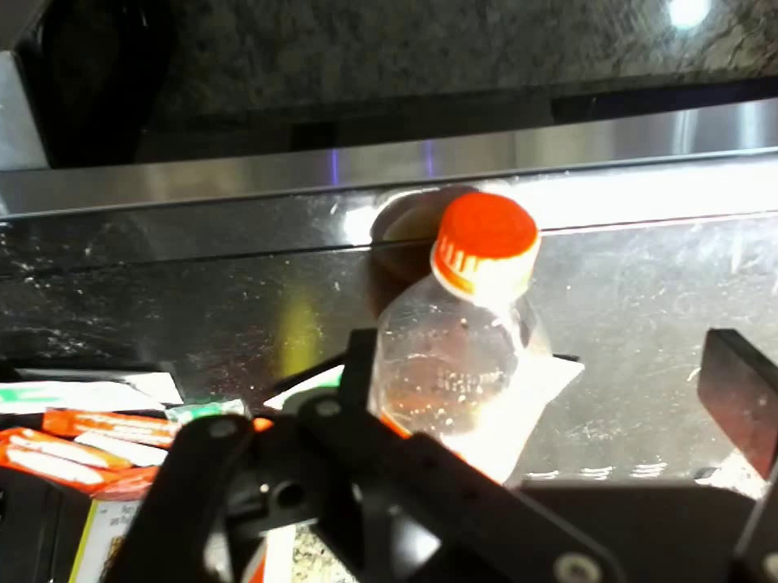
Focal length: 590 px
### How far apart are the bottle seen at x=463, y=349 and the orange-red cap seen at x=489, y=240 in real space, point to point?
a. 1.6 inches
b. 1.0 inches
a

